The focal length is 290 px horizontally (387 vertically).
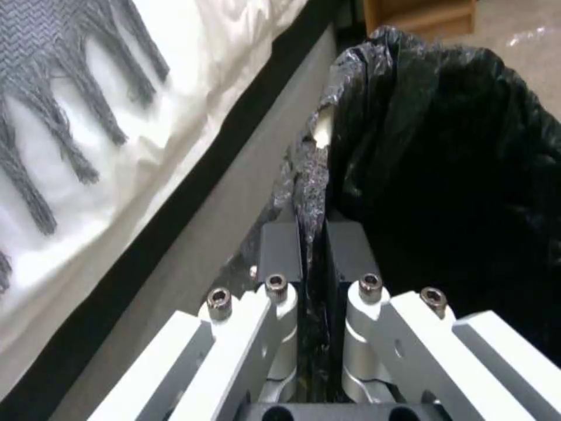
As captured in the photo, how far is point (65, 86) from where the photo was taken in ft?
1.001

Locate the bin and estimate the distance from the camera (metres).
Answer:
[445, 176], 0.193 metres

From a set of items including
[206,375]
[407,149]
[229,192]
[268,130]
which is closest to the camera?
[206,375]

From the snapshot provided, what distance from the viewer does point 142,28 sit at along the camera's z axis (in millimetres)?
362

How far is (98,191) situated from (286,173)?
28.3 cm

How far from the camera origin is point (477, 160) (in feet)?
0.616

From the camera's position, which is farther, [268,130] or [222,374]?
[268,130]

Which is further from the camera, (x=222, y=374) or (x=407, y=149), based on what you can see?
(x=407, y=149)

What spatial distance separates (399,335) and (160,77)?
40.0 cm

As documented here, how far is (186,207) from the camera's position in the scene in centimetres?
51.2

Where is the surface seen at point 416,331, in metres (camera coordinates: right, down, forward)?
(0.033, 0.022, 0.069)

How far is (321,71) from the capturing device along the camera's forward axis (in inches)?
40.08

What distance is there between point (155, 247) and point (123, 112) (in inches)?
6.86

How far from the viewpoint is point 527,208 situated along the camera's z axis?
0.191 meters

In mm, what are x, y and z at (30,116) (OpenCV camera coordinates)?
(-250, -71, 282)

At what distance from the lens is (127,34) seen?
35.2 centimetres

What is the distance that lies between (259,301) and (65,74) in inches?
13.51

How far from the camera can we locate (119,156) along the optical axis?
342 mm
